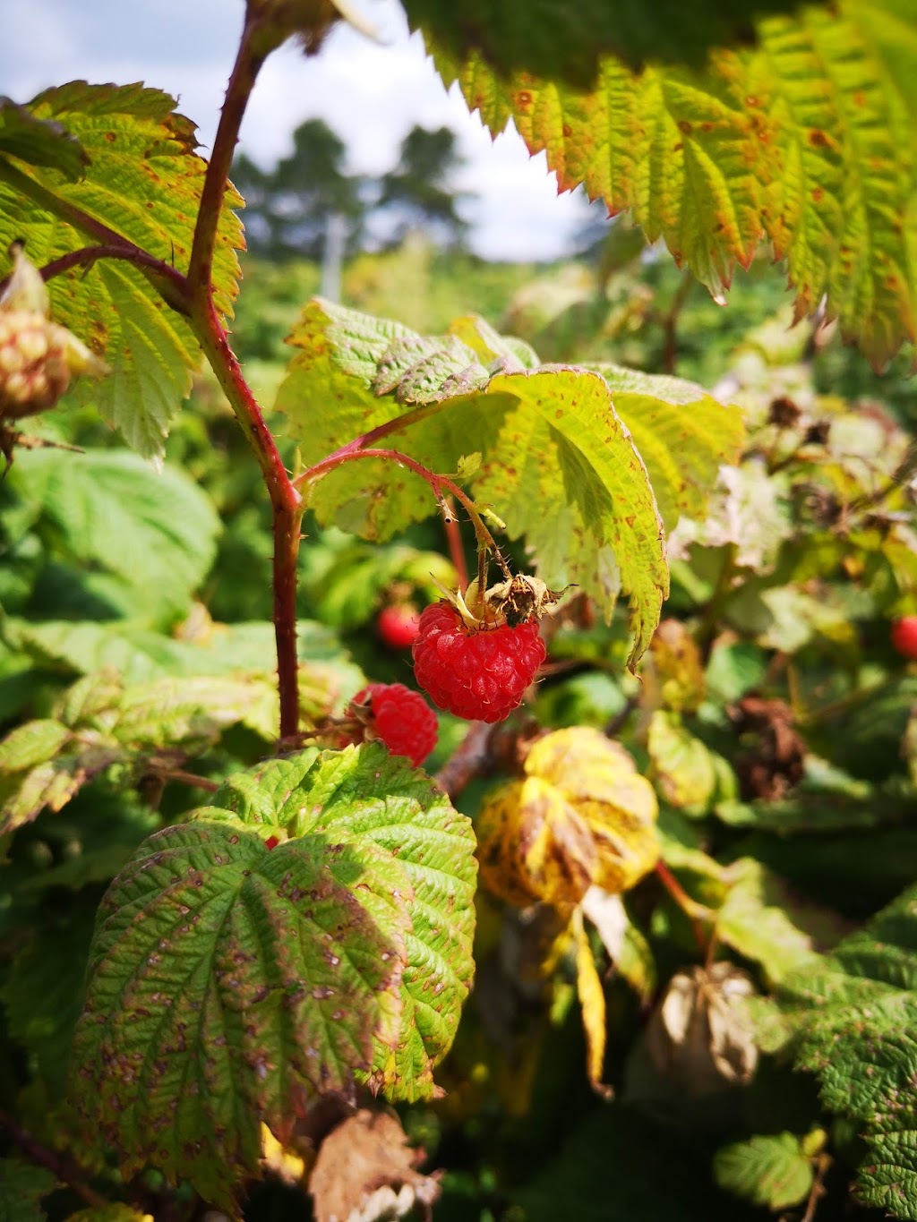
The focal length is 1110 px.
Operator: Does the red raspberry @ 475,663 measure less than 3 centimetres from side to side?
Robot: yes
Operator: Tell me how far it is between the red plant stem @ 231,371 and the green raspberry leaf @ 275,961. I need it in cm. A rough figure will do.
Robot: 8
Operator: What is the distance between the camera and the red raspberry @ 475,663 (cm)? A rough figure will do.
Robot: 16
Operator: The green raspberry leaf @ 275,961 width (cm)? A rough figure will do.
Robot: 5
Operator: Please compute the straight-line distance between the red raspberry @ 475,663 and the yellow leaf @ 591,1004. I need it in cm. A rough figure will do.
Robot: 9
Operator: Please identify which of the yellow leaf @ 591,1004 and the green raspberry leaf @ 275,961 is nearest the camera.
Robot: green raspberry leaf
